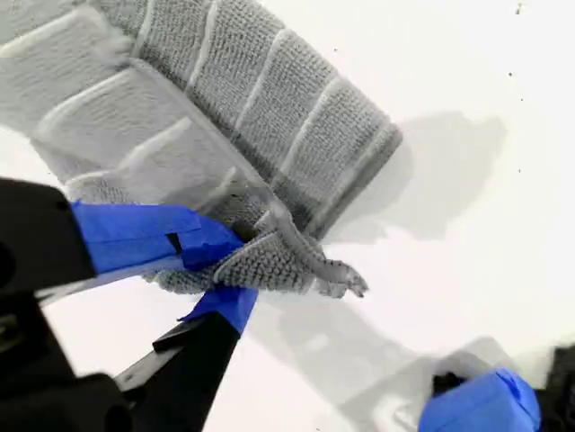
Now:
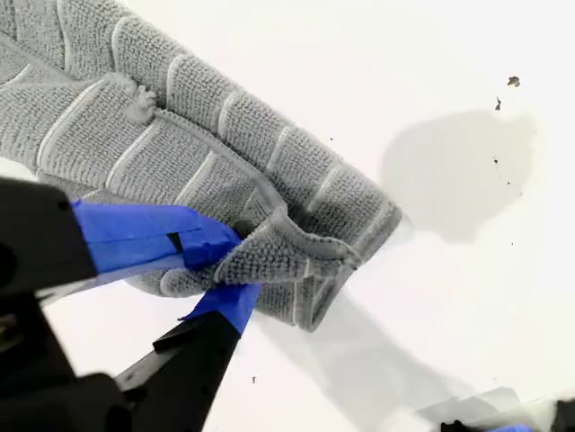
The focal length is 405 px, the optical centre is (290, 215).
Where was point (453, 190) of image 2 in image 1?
[455, 117]
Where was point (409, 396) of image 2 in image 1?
[394, 346]
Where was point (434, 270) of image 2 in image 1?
[429, 208]
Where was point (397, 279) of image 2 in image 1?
[389, 218]
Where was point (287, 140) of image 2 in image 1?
[280, 48]
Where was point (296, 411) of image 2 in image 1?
[275, 365]
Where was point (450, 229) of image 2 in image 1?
[449, 162]
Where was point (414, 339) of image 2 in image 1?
[404, 284]
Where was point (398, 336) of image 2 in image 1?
[387, 281]
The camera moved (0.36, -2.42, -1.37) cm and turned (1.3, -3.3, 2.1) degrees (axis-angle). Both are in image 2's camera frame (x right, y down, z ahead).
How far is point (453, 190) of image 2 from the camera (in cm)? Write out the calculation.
In image 1: (455, 117)
Lens distortion: small
Corrected for the turn = (455, 117) rotated by (-1.3, 3.3, -2.1) degrees = (478, 118)
Shift in y = 118 - 190 = -72 px
Pixels from centre = 118 - 215 = -97 px
Depth = (focal length · move down - pixels from centre · move ahead) / shift = (405 · (-2.42) - (-97) · (-1.37)) / (-72) = (-980.1 - 132.89) / (-72) = -1112.99 / (-72) = 15.5 cm
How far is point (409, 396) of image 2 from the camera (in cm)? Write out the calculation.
In image 1: (394, 346)
Lens distortion: small
Corrected for the turn = (394, 346) rotated by (-1.3, 3.3, -2.1) degrees = (425, 354)
Shift in y = 354 - 396 = -42 px
Pixels from centre = 354 - 215 = 139 px
Depth = (focal length · move down - pixels from centre · move ahead) / shift = (405 · (-2.42) - 139 · (-1.37)) / (-42) = (-980.1 - (-190.43)) / (-42) = -789.67 / (-42) = 18.8 cm
